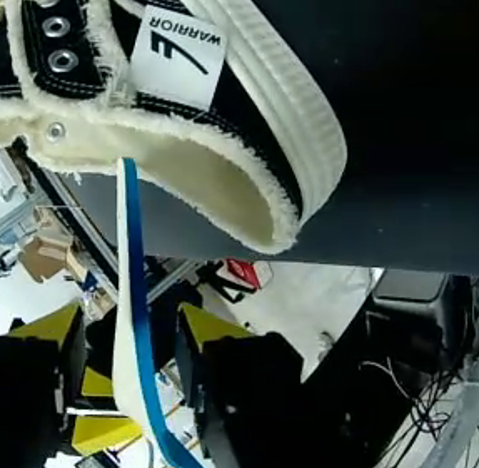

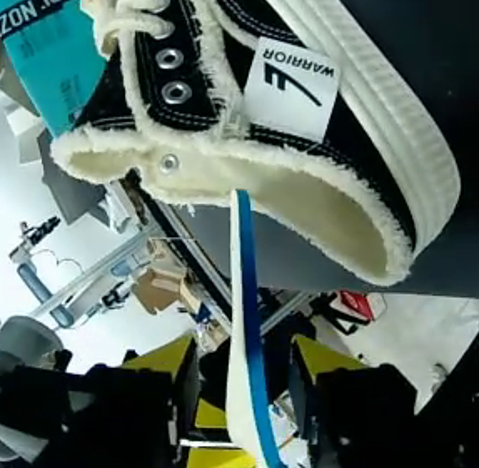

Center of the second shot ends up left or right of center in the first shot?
left
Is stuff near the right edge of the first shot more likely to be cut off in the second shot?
yes
